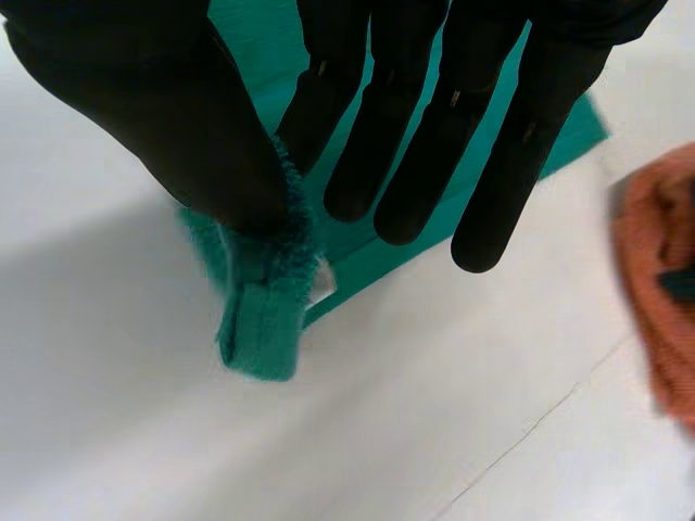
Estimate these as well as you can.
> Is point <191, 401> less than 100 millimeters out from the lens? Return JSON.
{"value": false}
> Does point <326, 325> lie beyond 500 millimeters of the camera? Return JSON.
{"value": false}
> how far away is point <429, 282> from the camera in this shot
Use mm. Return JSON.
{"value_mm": 249}
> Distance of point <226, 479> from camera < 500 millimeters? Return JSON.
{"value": true}
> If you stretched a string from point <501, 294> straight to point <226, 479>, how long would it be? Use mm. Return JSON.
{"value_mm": 185}
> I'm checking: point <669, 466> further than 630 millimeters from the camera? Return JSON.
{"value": false}
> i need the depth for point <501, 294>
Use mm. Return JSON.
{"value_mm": 261}
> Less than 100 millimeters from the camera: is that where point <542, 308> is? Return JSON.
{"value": false}
